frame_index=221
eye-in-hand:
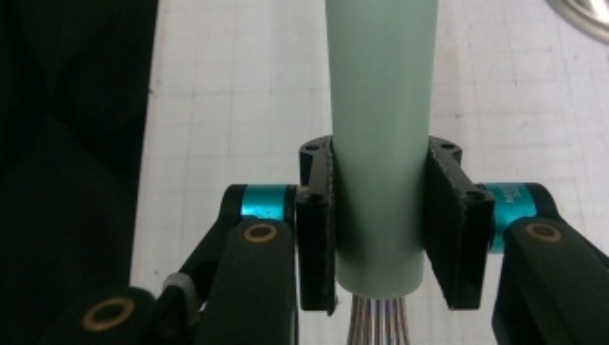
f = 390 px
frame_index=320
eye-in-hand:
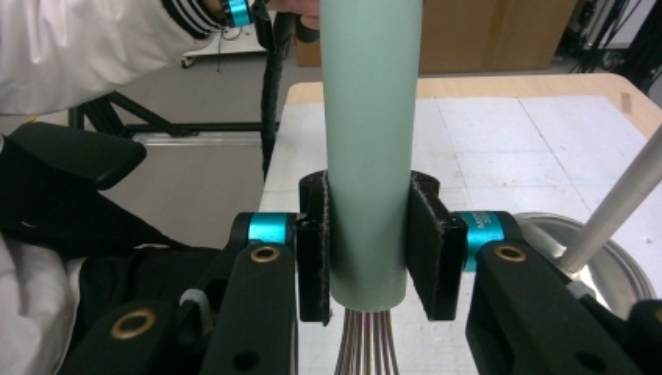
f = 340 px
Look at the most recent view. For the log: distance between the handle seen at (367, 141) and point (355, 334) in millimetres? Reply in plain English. Straight line: 55 millimetres.
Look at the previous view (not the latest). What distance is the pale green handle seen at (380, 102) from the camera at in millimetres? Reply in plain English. Its depth is about 81 millimetres.
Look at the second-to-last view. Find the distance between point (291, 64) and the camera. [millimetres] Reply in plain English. About 235 millimetres.
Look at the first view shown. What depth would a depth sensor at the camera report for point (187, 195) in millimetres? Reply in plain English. 223 millimetres, roughly.
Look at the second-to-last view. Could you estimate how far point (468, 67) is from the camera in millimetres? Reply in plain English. Roughly 221 millimetres.
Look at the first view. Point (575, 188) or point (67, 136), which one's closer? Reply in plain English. It looks like point (575, 188) is nearer.
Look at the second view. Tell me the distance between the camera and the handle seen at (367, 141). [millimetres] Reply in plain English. Estimated at 83 millimetres.
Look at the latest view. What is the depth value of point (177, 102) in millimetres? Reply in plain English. I'd estimate 1837 millimetres.
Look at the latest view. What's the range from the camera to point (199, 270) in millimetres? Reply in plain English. 466 millimetres from the camera.
